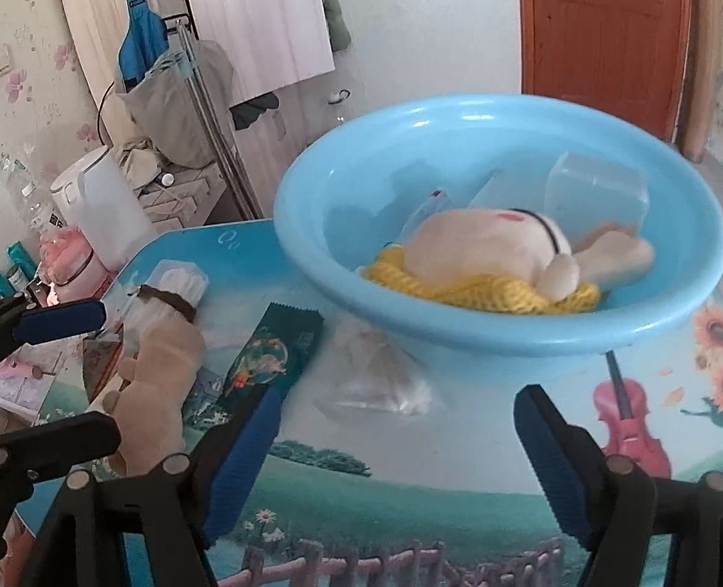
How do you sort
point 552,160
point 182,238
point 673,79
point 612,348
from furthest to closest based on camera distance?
point 673,79 > point 182,238 > point 552,160 > point 612,348

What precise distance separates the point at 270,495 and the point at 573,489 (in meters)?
0.157

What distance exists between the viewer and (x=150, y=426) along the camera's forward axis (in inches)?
6.64

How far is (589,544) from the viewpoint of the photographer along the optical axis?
0.053m

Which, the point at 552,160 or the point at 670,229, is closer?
the point at 670,229

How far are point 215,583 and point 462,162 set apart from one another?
30.6 centimetres

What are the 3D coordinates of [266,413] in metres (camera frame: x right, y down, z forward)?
(-0.029, 0.036, 0.105)

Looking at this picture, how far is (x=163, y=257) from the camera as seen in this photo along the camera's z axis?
0.366 m

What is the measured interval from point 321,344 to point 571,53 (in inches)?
65.74

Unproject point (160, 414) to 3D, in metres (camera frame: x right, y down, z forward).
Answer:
(-0.113, 0.066, 0.179)

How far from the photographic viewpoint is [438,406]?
0.193 meters

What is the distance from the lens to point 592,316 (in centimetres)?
10.1

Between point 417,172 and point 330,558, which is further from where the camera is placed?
point 417,172

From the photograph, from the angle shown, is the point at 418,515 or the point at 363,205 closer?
the point at 418,515

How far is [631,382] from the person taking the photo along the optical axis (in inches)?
6.71

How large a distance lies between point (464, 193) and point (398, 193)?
0.053 metres

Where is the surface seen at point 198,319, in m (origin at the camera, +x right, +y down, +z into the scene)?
(-0.132, 0.021, 0.282)

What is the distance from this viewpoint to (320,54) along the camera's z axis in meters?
0.872

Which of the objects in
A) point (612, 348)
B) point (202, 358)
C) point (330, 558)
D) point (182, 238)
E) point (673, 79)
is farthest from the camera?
point (673, 79)

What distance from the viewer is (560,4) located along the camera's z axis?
3.317 ft

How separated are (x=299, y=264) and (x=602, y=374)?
176mm

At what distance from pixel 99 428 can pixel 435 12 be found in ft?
5.244

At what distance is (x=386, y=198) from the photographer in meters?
0.281
